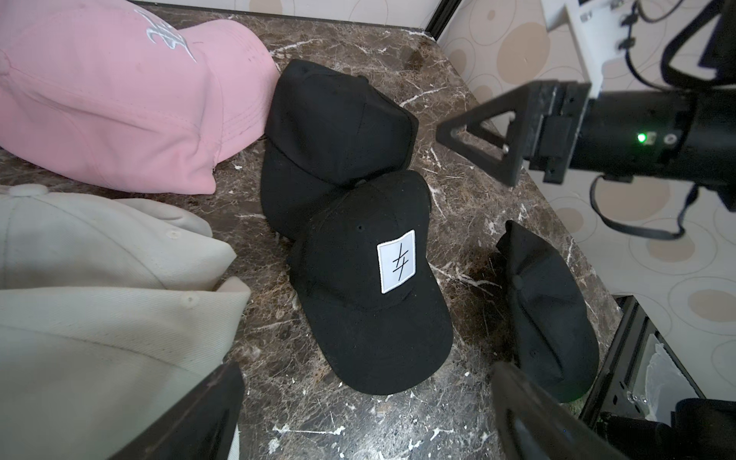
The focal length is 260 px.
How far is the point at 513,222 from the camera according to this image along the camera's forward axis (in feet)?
1.170

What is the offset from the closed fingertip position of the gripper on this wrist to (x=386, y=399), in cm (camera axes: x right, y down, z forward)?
(2.1, 11.1, 16.5)

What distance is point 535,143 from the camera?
0.181 m

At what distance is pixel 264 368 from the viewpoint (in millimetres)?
228

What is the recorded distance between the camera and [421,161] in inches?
16.71

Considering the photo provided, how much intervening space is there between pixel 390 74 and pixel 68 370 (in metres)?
0.527

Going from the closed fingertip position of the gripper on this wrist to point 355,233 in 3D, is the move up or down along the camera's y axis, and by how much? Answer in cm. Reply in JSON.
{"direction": "up", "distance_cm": 4.6}

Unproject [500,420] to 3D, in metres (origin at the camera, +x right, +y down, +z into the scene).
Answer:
(0.047, 0.063, 0.090)

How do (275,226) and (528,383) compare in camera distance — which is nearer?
(528,383)

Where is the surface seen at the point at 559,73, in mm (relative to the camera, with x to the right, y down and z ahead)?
(391, -293, 518)

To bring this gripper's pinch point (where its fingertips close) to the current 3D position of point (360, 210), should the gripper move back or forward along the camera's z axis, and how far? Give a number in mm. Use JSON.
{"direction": "forward", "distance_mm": 148}

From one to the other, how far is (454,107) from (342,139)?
344 millimetres

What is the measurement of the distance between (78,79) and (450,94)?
0.555 m

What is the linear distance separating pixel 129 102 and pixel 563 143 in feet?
1.045

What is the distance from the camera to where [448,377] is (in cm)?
29.6

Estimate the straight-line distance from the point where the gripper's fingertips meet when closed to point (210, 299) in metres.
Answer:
0.094

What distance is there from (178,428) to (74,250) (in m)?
0.142

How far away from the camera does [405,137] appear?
1.111 ft

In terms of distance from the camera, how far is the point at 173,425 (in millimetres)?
65

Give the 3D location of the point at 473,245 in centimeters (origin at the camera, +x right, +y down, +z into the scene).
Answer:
(16.8, 2.4, 39.8)

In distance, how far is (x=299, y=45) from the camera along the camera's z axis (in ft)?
1.358

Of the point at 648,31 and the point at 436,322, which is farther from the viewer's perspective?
the point at 648,31

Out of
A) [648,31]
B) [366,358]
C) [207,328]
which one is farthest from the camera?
[648,31]

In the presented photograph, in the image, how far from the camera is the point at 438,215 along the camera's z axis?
39.2 cm

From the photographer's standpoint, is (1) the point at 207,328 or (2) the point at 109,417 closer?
(2) the point at 109,417

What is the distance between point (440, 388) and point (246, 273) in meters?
0.238

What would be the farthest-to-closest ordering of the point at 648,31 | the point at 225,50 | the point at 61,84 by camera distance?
the point at 648,31 > the point at 225,50 > the point at 61,84
